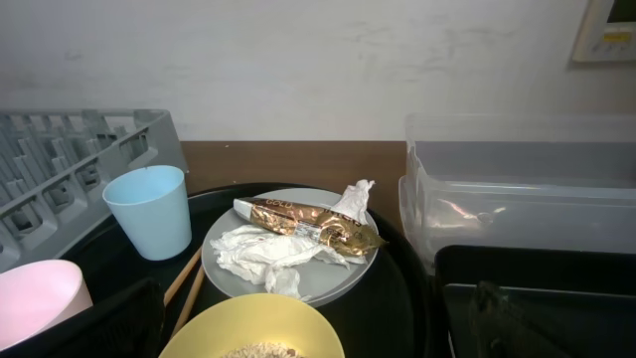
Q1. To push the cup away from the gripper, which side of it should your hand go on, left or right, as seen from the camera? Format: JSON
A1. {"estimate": "right"}

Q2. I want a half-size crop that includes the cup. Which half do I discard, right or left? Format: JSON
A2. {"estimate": "right"}

